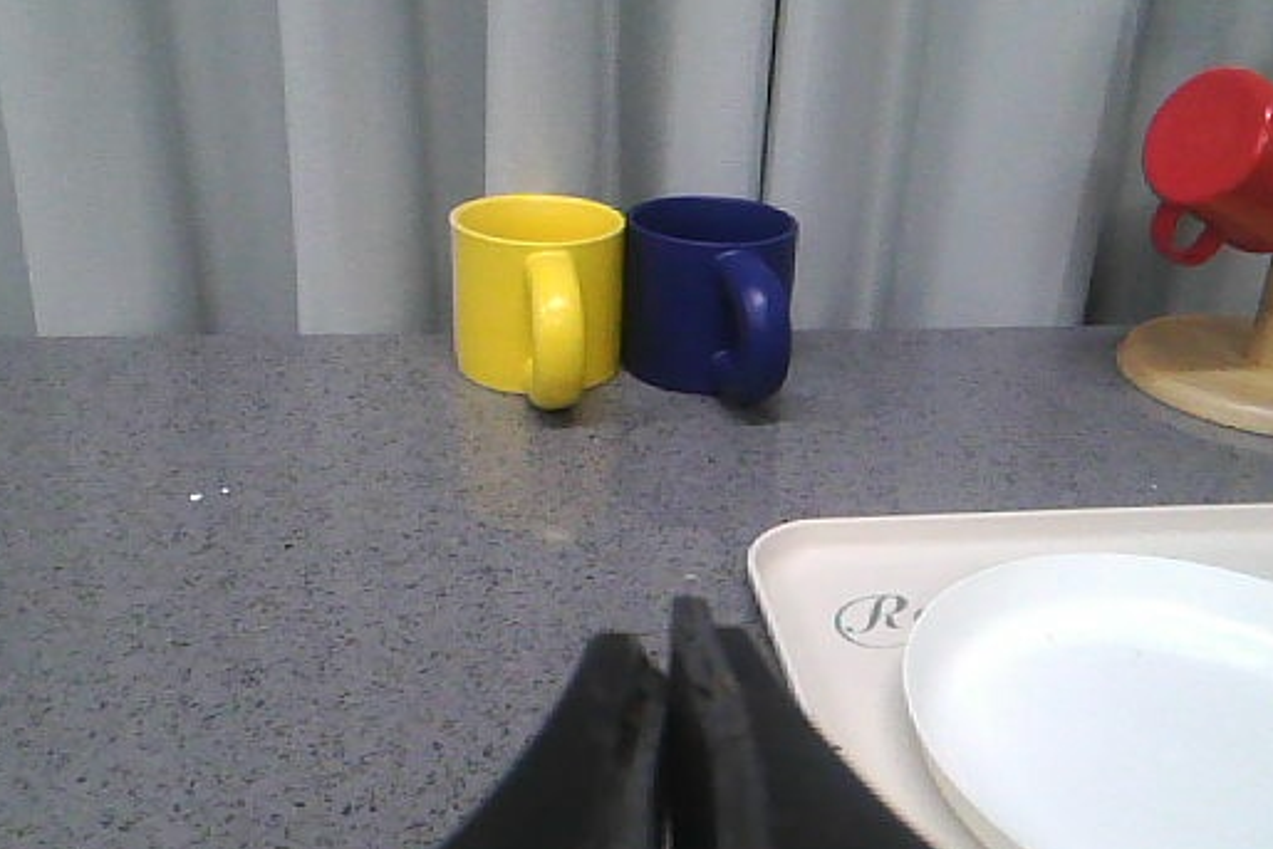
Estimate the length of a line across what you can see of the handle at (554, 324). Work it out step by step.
Actual size ~ 7.4 cm
Edge pixels: (554, 251), (556, 407)
Size in pixels = sqrt((556 - 554)**2 + (407 - 251)**2) = 156 px
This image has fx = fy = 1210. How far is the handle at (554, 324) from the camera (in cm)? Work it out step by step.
Distance from the camera = focal length * actual size / size in pixels = 1210 * 7.4 / 156 = 57.4 cm
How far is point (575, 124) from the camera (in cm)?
64.8
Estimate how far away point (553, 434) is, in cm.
58.0
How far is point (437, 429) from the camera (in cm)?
58.0
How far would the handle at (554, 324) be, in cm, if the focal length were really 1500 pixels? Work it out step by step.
Distance from the camera = focal length * actual size / size in pixels = 1500 * 7.4 / 156 = 71.2 cm
